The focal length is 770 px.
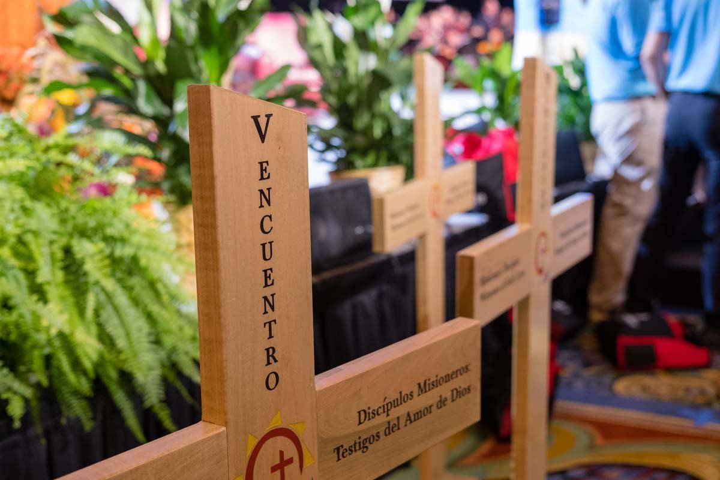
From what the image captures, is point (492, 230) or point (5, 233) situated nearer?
point (5, 233)

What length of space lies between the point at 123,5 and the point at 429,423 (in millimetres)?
3053

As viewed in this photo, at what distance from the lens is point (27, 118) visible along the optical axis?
4.34 ft

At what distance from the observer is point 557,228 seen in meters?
1.42

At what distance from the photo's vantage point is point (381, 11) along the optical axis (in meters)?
2.60

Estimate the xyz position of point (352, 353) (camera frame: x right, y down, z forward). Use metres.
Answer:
(-0.02, 0.28, 1.87)

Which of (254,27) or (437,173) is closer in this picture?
(437,173)

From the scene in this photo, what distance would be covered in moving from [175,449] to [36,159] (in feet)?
2.66

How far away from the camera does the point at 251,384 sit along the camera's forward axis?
65 cm

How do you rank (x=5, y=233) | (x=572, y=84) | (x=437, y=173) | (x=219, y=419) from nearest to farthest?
(x=219, y=419), (x=5, y=233), (x=437, y=173), (x=572, y=84)

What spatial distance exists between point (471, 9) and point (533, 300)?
4871 mm

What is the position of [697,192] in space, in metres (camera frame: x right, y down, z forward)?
(1.67, -0.24, 3.80)

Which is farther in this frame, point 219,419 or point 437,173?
point 437,173

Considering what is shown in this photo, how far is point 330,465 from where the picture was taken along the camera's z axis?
766mm

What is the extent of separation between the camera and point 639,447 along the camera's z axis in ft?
6.87

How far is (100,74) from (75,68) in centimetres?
67

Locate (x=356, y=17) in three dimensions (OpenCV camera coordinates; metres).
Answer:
(-0.01, -0.75, 2.58)

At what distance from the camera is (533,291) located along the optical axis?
134 cm

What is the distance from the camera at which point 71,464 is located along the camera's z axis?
1.15m

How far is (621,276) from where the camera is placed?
3109mm

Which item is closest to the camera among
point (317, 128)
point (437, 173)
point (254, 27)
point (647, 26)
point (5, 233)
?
point (5, 233)

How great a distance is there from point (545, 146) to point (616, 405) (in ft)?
4.38

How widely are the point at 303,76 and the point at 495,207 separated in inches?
167
